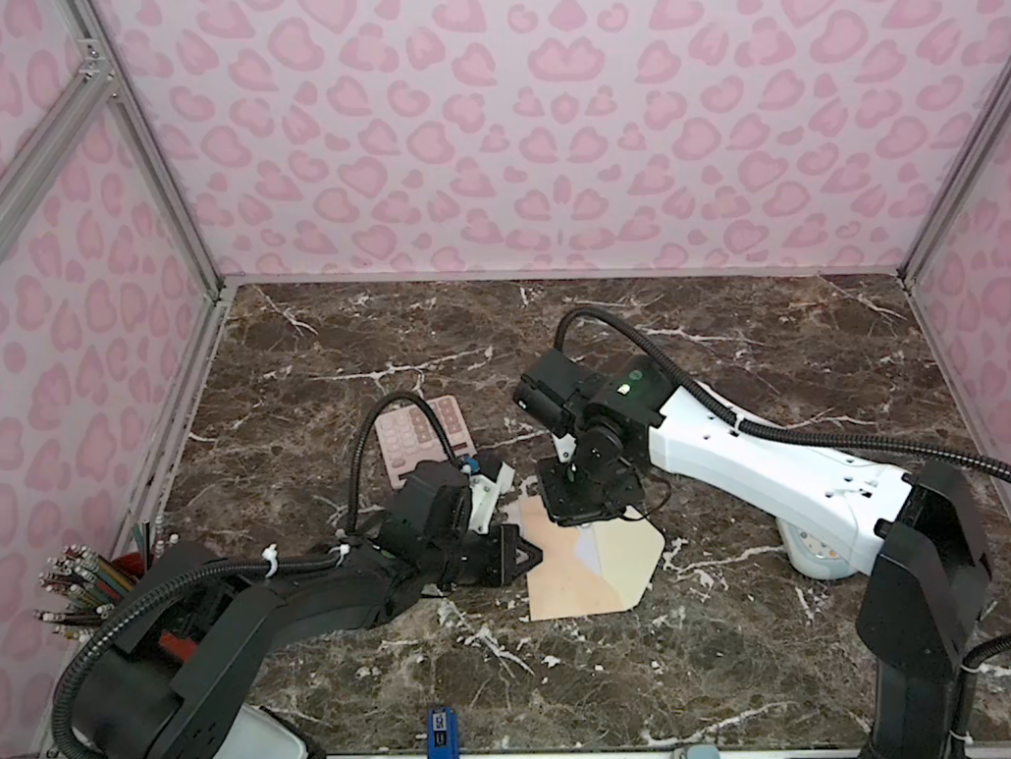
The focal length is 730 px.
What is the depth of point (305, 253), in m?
1.240
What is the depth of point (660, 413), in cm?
57.2
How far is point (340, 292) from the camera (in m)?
1.224
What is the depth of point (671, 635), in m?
0.857
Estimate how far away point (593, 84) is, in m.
1.010
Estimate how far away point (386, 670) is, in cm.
83.7
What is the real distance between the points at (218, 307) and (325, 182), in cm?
29.4
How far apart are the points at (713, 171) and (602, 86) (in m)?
0.227
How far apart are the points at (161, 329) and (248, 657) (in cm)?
81.5
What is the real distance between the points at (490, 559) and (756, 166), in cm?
70.8
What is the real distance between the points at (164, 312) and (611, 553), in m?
0.769
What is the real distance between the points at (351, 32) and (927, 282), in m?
0.999
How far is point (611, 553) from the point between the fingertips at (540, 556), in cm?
9.9
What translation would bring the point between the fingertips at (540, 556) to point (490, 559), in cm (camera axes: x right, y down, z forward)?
-5.6, -2.2, -8.4
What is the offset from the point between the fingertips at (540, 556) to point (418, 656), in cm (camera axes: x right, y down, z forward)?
-14.1, 10.5, -3.3
